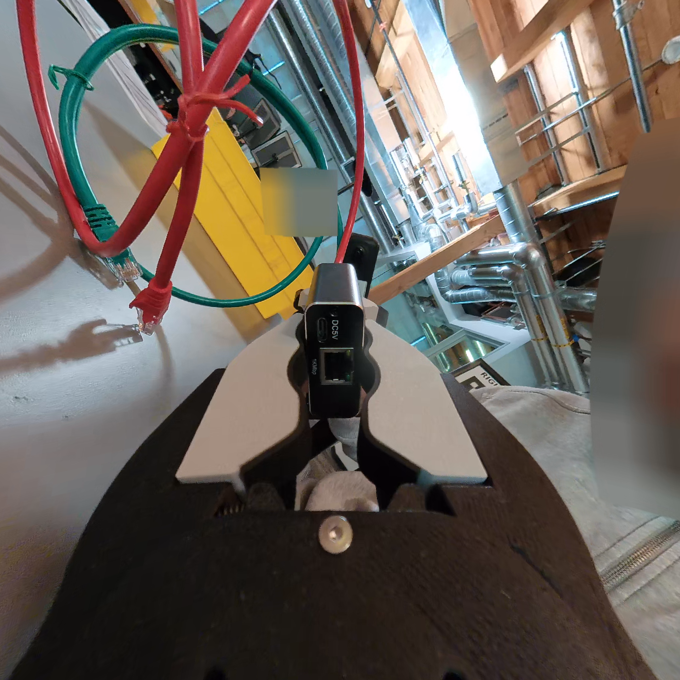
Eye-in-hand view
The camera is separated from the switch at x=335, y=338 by 10.6 centimeters.
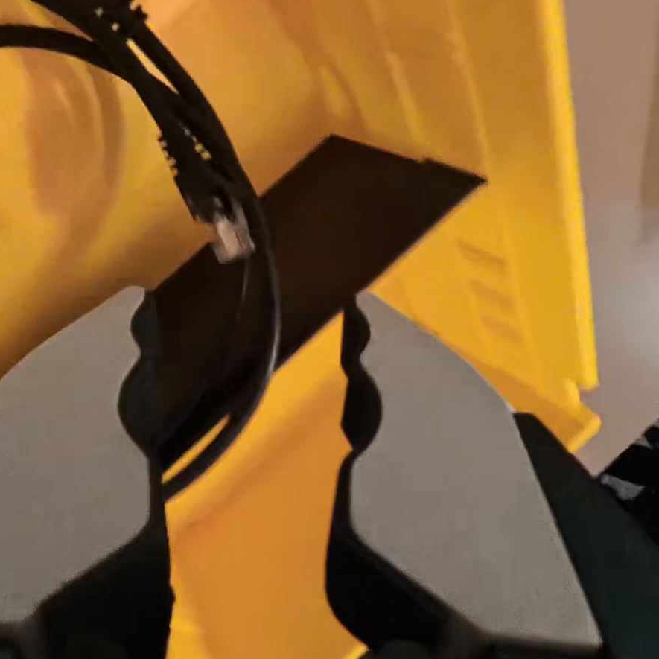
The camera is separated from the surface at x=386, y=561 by 7.2 centimeters.
